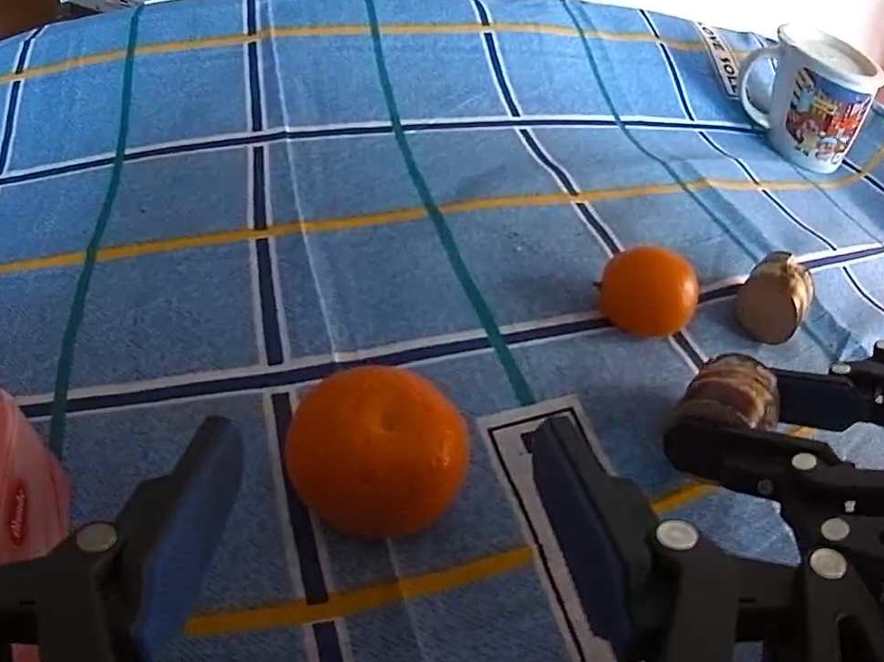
1. If the box drawn around the printed mug is expanded until it covers the large orange located at (374,450) too, which vertical edge of the box stays where it was, the right or left one?
right
2. With a dark bar growing down from the image's top, would the large orange located at (374,450) stay uncovered longer than the printed mug?
yes
3. Would a gripper moving from the printed mug to the large orange located at (374,450) need to go leftward in the frame?
yes
4. Is `depth(the large orange located at (374,450)) - depth(the printed mug)` positive or negative?
negative
5. Turn the image a quarter turn counterclockwise. Which of the large orange located at (374,450) or the printed mug would then be further left?
the printed mug
